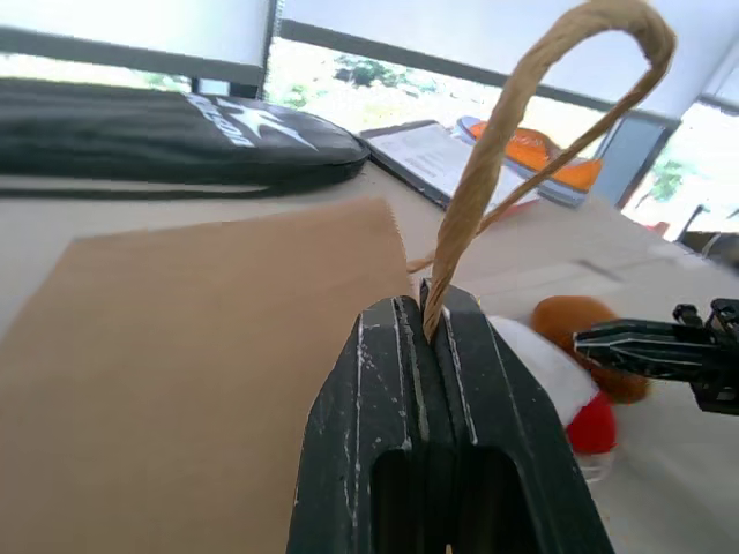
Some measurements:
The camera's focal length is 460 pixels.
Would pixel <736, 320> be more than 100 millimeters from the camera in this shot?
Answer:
yes
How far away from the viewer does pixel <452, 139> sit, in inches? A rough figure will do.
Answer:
The camera is 27 inches from pixel <452, 139>.
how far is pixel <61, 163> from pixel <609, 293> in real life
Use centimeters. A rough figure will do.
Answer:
Just about 54 centimeters.
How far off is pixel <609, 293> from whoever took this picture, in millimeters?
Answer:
Looks like 494 millimeters.
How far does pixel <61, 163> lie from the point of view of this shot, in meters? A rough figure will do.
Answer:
Close to 0.38 meters.
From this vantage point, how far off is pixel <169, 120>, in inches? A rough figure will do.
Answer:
Estimated at 18 inches.
